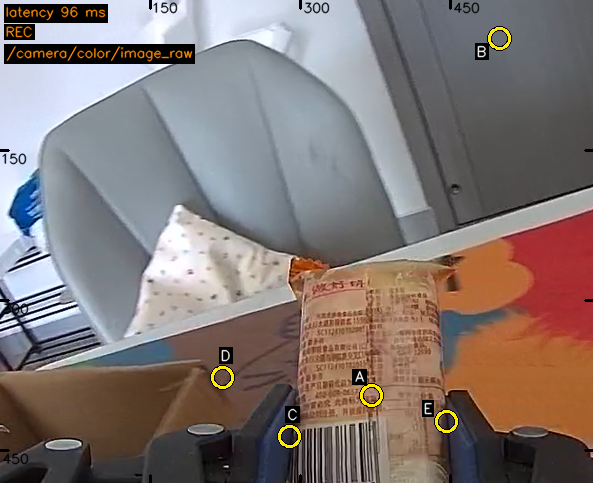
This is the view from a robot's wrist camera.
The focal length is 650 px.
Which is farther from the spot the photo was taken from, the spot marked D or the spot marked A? My answer is the spot marked D.
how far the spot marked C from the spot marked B About 1.782 meters apart.
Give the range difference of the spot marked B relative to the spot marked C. 1.581 meters farther.
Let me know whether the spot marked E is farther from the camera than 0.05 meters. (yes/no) yes
